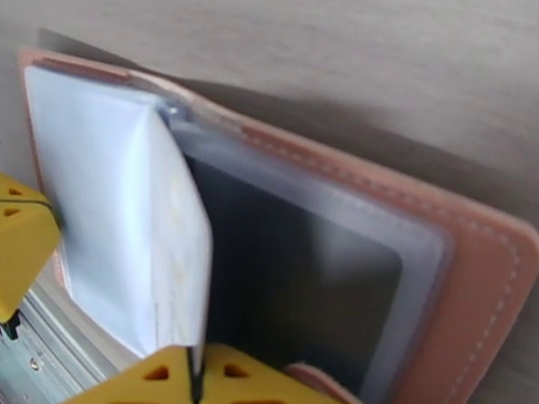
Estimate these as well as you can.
(1) Tell me the distance from the camera to the dark card at pixel x=294, y=270. A rough figure will do.
Solution: roughly 8 centimeters
